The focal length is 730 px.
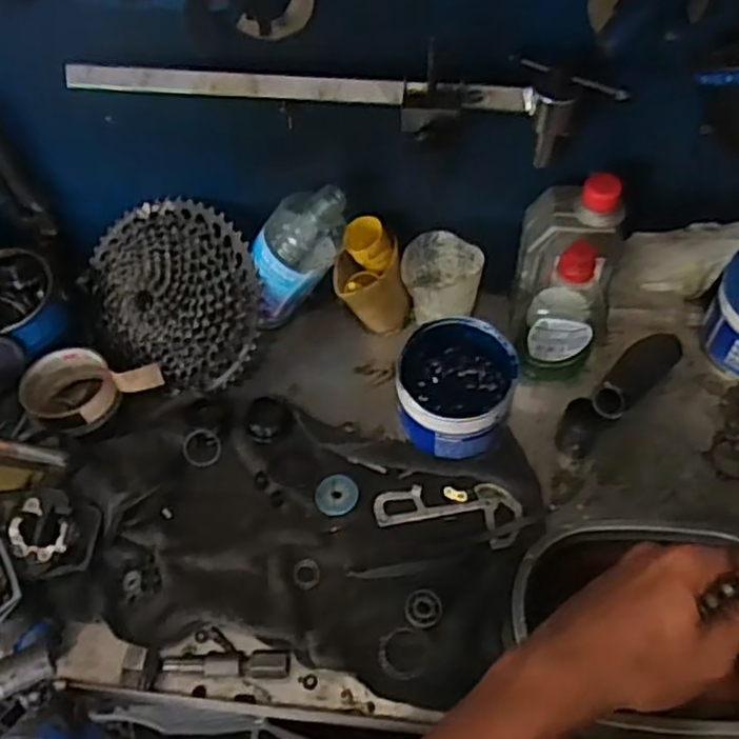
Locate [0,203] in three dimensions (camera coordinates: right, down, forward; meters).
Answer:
(-0.360, -0.162, 0.713)

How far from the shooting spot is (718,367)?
2.309ft

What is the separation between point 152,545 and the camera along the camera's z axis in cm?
62.6

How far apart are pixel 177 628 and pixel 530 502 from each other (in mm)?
312

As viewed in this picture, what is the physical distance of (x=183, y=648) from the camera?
58.2 centimetres

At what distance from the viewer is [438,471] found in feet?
2.144

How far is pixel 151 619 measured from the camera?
23.34 inches

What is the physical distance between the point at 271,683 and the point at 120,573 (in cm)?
16.2

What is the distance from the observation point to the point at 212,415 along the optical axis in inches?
27.09

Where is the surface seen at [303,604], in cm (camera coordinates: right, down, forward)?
(-5.2, 18.8, 58.4)

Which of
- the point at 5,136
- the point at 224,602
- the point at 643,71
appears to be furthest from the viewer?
the point at 5,136

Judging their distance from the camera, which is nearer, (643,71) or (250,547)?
(643,71)

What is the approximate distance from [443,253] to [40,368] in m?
0.399

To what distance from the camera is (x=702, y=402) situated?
687 mm

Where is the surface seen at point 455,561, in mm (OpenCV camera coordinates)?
(71, 158, 602)

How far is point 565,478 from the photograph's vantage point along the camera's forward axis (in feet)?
2.149

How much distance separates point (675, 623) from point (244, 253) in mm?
485

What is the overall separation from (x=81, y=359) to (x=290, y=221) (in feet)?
0.826

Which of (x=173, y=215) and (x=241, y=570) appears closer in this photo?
(x=241, y=570)

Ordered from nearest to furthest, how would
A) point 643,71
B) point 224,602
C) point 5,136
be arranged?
point 643,71
point 224,602
point 5,136

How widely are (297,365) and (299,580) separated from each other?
23.1 centimetres

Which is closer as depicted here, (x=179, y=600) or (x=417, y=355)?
(x=179, y=600)

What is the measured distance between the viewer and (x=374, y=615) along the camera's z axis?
577 millimetres
